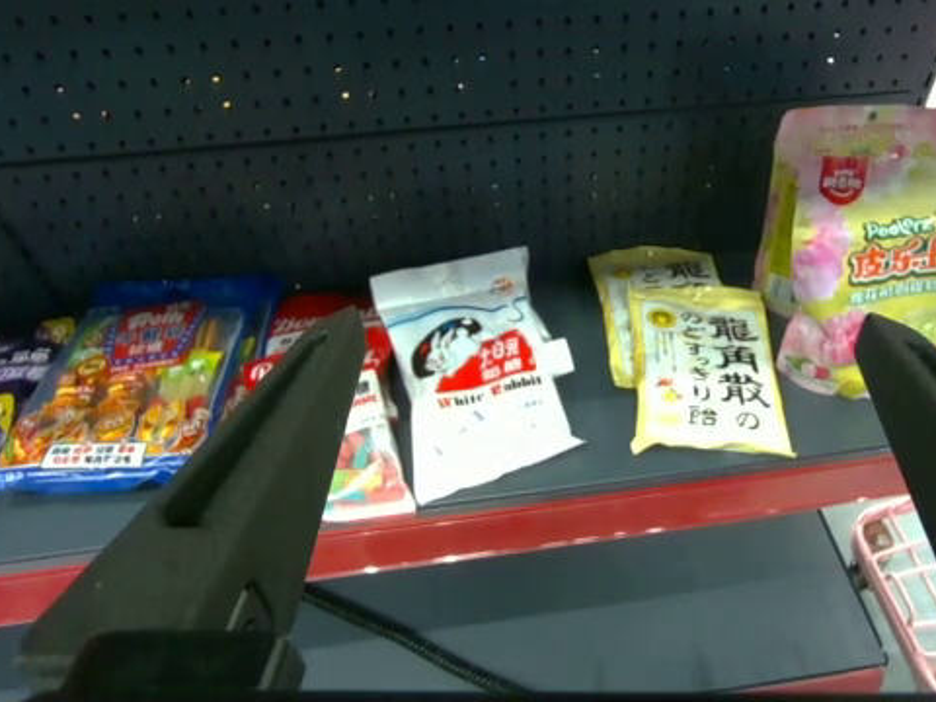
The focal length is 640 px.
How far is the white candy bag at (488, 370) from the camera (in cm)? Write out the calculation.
True size: about 12.5 cm
Endpoints: (407, 388), (554, 356)
Size in pixels = sqrt((554 - 407)^2 + (388 - 356)^2) = 150 px
Distance from the camera = focal length * true size / size in pixels = 640 * 12.5 / 150 = 53.3 cm
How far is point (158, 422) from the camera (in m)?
0.506
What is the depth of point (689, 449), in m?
0.522
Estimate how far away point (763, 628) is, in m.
0.813
